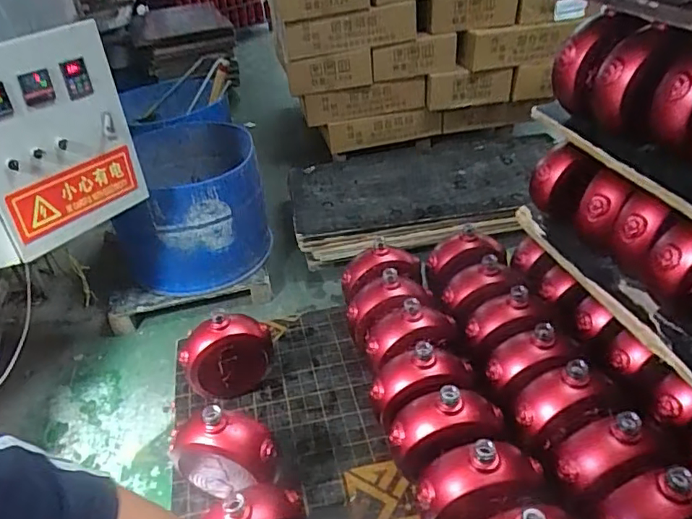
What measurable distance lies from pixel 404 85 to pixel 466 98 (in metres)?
0.294

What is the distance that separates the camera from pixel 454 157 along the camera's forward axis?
2.302 meters

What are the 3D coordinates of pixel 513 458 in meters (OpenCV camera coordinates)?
(0.186, 0.223, 0.611)

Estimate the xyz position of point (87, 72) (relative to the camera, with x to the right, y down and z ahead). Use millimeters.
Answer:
(-617, -445, 1223)

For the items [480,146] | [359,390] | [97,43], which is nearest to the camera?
[359,390]

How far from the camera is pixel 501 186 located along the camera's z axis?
203.0cm

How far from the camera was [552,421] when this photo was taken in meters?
0.663

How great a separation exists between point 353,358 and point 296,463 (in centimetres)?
21.0

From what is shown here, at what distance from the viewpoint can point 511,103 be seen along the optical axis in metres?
2.599

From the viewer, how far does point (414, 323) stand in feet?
2.527

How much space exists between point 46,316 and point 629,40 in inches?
79.88

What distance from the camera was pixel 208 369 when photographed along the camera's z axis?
797mm

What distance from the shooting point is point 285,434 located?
0.787 metres

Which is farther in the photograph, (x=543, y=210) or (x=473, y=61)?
(x=473, y=61)

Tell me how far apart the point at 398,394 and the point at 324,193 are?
1.538 m

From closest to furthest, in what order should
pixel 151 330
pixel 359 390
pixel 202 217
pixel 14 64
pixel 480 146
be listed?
pixel 359 390 < pixel 14 64 < pixel 202 217 < pixel 151 330 < pixel 480 146

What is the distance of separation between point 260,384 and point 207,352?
0.122 meters

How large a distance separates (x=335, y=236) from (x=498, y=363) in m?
1.241

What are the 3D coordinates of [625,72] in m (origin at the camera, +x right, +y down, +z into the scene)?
(0.331, -0.222, 0.661)

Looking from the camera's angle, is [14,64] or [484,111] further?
[484,111]

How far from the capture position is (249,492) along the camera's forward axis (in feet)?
1.898

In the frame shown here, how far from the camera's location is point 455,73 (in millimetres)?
2437

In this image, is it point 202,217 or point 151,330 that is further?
point 151,330
